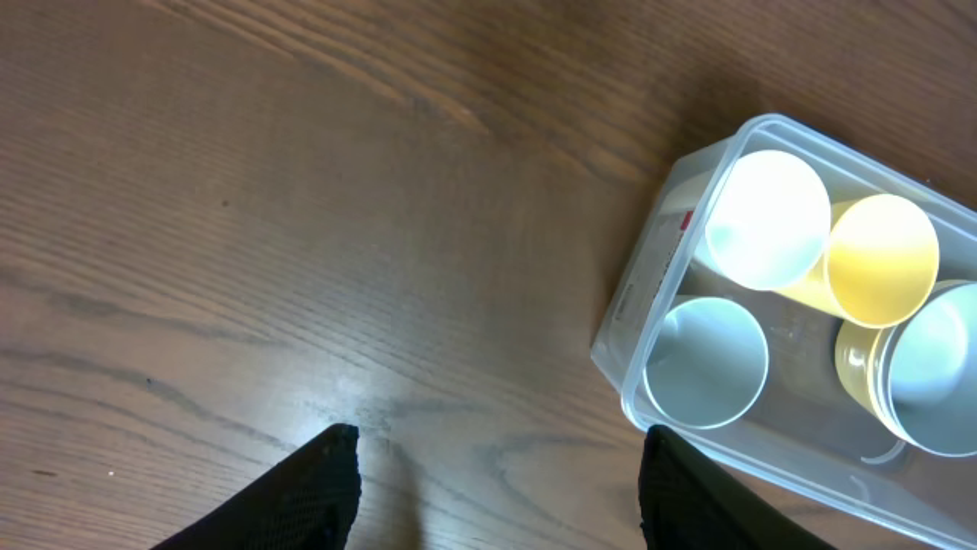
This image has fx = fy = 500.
Q: Tell me the along-axis distance from the gripper's tips to the container located at (x=805, y=442).
(1) 22.6 cm (2) 11.8 cm
A: 1
Q: To get my fingers lined up with the container located at (x=805, y=442), which way and how far do I move sideways?
(1) left: 25.3 cm (2) right: 25.3 cm
A: 2
